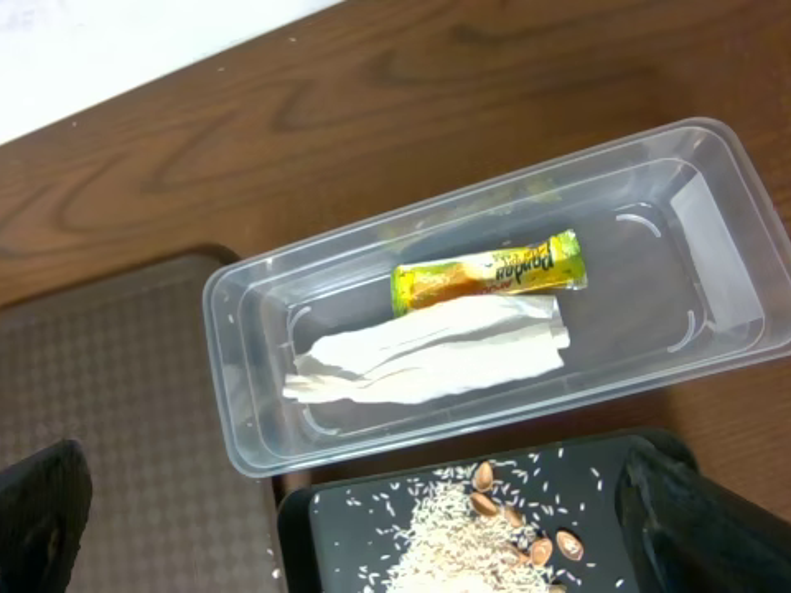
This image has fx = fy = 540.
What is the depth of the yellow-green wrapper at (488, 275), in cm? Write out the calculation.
Real size ≈ 13.1 cm
Edges: (392, 295), (581, 257)
Size in pixels = √((581 - 392)² + (295 - 257)²) = 193 px
Depth = focal length · real size / size in pixels = 540 · 13.1 / 193 = 36.7 cm
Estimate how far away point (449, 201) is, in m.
0.345
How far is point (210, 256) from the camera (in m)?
0.461
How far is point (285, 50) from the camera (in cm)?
47.8
